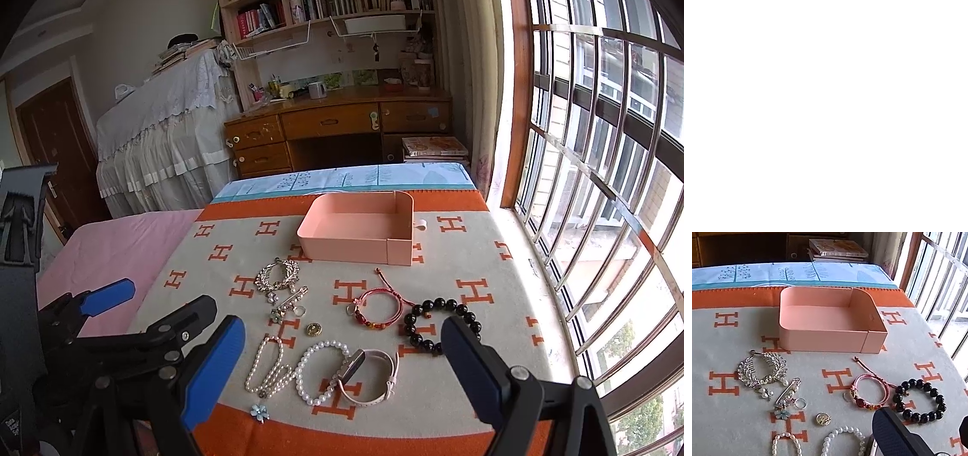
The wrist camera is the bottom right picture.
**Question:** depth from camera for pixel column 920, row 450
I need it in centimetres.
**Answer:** 8.0 centimetres.

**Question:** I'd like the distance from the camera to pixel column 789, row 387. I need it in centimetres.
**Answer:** 32.1 centimetres.

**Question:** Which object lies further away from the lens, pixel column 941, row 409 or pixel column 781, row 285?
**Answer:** Pixel column 781, row 285.

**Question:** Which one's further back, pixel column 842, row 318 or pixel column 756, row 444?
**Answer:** Pixel column 842, row 318.

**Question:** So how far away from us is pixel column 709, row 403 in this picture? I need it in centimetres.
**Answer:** 27.7 centimetres.

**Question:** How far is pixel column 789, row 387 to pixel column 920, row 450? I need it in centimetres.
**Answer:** 25.9 centimetres.

